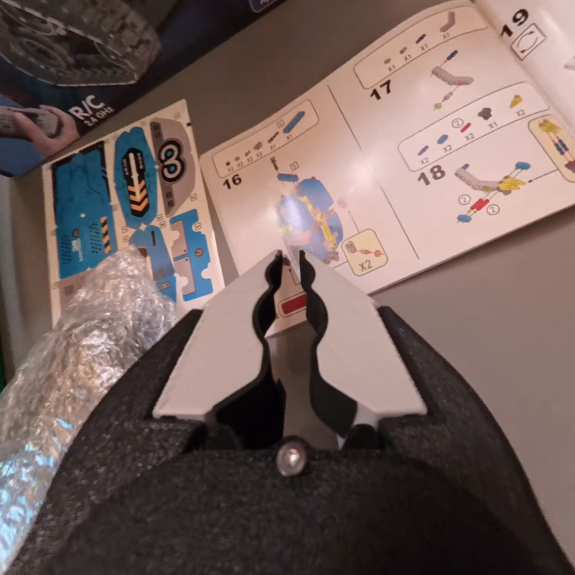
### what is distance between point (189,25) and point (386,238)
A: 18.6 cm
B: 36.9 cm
A

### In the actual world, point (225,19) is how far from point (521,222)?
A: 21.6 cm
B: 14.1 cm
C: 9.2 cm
A

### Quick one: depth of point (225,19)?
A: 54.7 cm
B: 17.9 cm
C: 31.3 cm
B

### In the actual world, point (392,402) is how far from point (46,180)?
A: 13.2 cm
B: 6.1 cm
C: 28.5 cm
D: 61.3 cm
C

